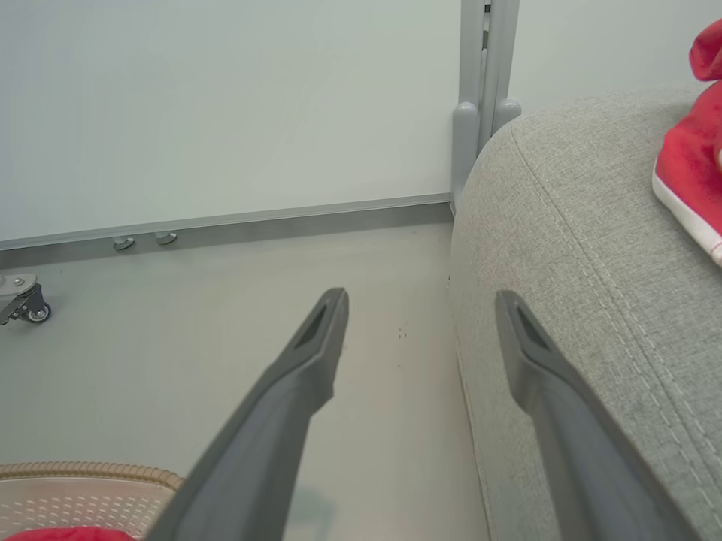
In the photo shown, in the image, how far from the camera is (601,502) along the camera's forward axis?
51 millimetres

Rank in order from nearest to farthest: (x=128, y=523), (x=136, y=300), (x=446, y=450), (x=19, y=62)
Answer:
1. (x=128, y=523)
2. (x=446, y=450)
3. (x=19, y=62)
4. (x=136, y=300)

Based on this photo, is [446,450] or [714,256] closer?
[714,256]

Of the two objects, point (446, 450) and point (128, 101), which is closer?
point (446, 450)

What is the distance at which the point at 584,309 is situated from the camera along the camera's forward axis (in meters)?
0.152

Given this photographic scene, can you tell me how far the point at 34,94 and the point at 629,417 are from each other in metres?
0.744

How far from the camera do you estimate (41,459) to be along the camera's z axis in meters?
0.478

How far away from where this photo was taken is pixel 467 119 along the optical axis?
53.4 centimetres

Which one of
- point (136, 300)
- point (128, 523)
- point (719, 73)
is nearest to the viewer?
point (719, 73)

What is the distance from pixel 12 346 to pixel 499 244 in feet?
2.504

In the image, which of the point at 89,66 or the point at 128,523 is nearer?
the point at 128,523

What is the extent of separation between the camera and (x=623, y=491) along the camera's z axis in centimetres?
5.0

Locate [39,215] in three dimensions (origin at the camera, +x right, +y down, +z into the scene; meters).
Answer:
(-0.543, -0.094, 0.675)

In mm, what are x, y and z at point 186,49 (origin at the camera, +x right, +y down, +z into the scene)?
(-224, -286, 495)

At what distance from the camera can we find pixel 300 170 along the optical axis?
613 millimetres

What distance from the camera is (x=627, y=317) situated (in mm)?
134

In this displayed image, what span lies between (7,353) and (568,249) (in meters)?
0.800

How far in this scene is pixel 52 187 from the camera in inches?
25.07

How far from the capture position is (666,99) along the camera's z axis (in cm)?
21.7

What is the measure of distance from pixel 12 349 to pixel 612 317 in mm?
814

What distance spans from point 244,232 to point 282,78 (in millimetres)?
324

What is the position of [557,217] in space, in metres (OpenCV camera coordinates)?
(0.107, -0.029, 0.188)

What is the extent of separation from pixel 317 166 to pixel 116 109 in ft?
0.940
